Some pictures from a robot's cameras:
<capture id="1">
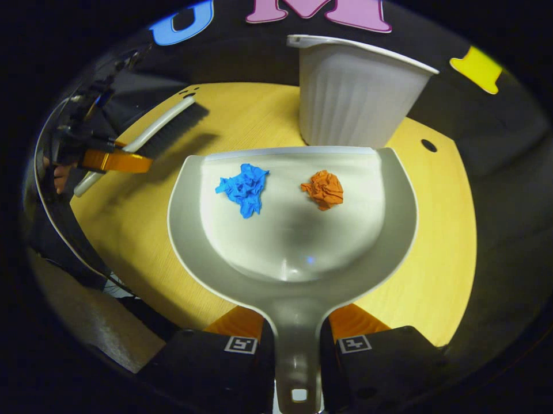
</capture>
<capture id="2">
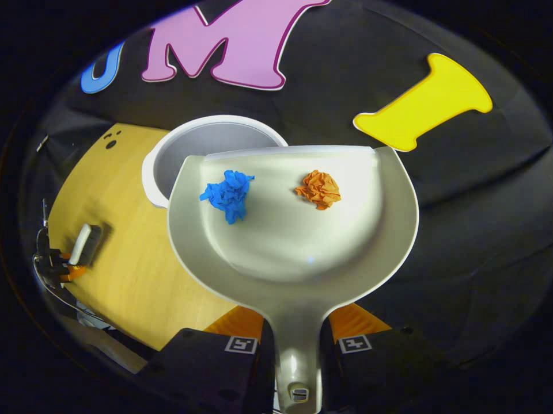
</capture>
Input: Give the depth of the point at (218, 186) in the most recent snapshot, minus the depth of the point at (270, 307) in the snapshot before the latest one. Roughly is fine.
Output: 7 centimetres
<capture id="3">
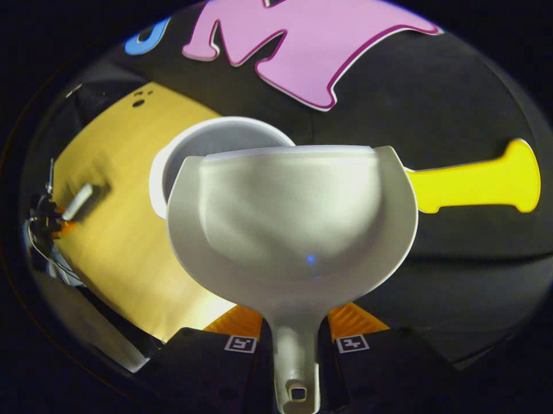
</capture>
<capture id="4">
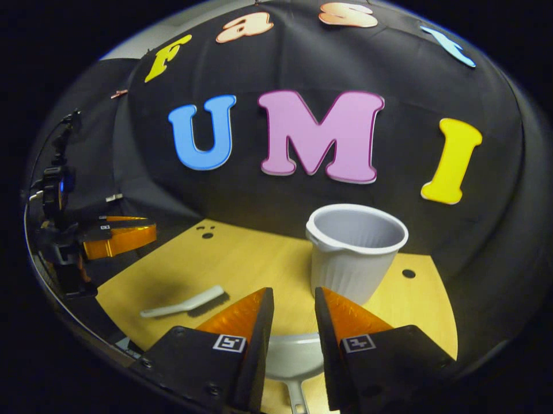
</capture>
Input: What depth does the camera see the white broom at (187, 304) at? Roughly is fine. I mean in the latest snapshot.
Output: 36 centimetres
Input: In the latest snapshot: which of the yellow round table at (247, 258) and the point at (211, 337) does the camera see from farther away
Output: The yellow round table at (247, 258)
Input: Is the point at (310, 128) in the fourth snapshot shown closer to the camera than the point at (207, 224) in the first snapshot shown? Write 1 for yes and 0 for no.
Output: 0
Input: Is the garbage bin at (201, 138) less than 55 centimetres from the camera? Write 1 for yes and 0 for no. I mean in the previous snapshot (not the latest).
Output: 1
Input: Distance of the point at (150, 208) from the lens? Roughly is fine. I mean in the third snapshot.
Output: 42 centimetres
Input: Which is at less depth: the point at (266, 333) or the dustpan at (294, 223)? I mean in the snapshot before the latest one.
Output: The point at (266, 333)
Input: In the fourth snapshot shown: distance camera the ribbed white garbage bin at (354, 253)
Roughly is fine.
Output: 29 centimetres
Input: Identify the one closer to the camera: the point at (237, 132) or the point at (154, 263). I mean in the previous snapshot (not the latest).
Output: The point at (237, 132)
